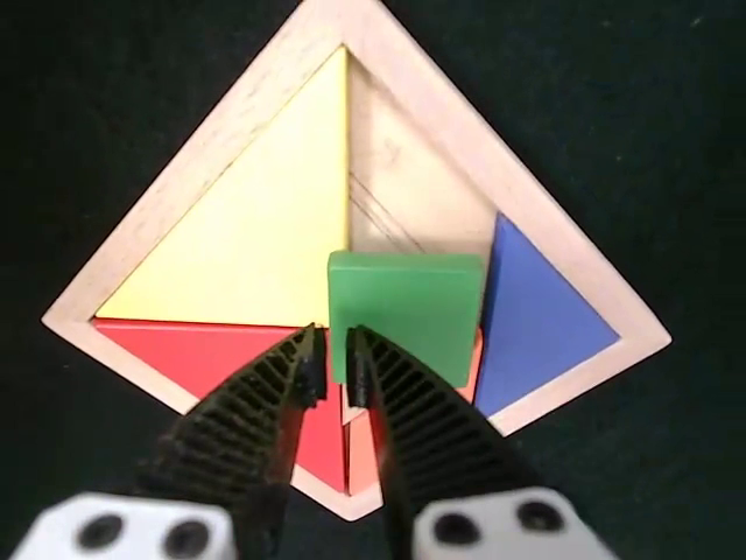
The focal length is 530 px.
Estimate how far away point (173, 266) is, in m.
0.135
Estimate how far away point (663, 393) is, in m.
0.159
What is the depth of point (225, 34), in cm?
11.3
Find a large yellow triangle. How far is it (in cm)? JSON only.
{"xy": [241, 259], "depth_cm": 13.3}
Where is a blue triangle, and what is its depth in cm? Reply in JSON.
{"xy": [542, 329], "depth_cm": 14.1}
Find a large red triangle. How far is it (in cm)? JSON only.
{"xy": [195, 355], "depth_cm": 14.7}
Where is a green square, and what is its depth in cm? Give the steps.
Pixel: (421, 300)
Opposite edges: (330, 317), (476, 321)
Span in pixels = √((476 − 330)² + (321 − 317)²) = 146 px
Actual span ≈ 3.5 cm
Distance = focal length × actual span ÷ span in pixels = 530 × 3.5 ÷ 146 = 12.7 cm
